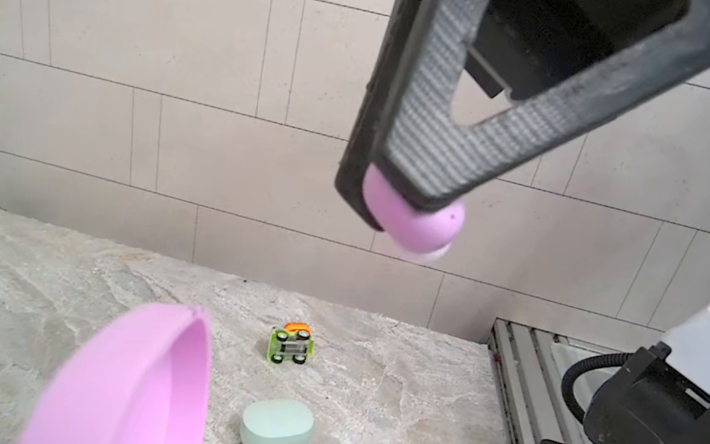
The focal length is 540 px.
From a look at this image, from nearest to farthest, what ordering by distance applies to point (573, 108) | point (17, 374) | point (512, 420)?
point (573, 108) → point (17, 374) → point (512, 420)

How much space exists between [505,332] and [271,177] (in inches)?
13.59

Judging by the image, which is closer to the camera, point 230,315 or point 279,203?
point 230,315

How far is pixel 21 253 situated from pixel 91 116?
19.1 centimetres

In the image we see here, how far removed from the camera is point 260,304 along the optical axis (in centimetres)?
61.3

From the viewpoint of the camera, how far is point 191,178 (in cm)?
69.8

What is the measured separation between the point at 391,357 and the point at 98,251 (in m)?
0.380

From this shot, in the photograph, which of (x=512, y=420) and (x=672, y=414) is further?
(x=512, y=420)

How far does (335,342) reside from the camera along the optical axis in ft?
1.888

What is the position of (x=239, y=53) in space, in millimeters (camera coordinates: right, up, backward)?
(-140, 183, -636)

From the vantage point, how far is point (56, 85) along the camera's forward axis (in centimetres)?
67.8

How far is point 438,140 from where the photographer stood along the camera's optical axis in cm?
10.1

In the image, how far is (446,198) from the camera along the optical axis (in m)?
0.101

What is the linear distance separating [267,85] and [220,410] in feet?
1.190

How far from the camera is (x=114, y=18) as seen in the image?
2.099 feet

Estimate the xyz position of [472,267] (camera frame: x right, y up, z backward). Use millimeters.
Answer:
(144, -57, -690)

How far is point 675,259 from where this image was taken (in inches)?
26.01

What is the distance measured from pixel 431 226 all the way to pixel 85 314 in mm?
519

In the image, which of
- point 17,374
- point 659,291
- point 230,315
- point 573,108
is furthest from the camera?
point 659,291

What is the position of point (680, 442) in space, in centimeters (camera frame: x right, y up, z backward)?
(19.6, -12.7, -33.5)

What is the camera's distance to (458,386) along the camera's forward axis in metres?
0.556

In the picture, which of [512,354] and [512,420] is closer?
[512,420]

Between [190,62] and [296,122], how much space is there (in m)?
0.145
